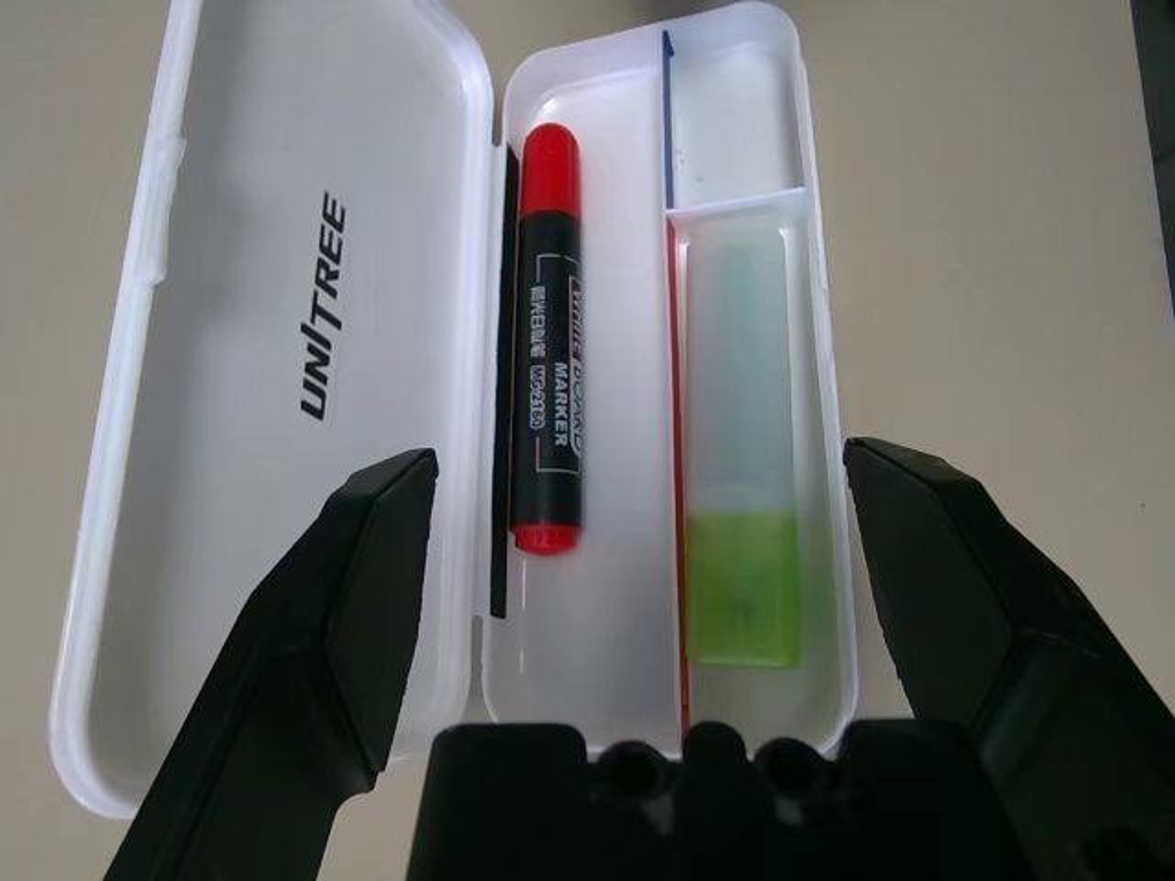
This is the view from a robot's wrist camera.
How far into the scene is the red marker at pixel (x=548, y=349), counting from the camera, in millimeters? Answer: roughly 190 millimeters
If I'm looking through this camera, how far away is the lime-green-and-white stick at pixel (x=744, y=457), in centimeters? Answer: roughly 17.8 centimeters
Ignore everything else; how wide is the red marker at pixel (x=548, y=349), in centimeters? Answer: roughly 1.8 centimeters
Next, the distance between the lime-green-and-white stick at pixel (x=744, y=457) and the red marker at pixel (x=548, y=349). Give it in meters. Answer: roughly 0.058 meters
